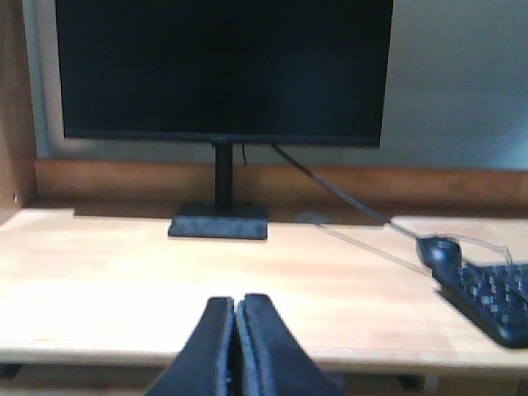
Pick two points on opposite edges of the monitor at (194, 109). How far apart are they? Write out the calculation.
Physical size ≈ 53.1 cm
Endpoints: (62, 109), (382, 109)
Apparent size = 382 - 62 = 320 px
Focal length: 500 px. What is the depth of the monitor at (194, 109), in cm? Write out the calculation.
Distance from the camera = focal length × physical size / apparent size = 500 × 53.1 / 320 = 83.0 cm
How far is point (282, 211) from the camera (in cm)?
100.3
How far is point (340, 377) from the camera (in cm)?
59.2
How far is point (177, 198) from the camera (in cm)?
104.5
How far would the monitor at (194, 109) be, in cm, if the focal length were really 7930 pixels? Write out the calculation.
Distance from the camera = focal length × physical size / apparent size = 7930 × 53.1 / 320 = 1315.9 cm
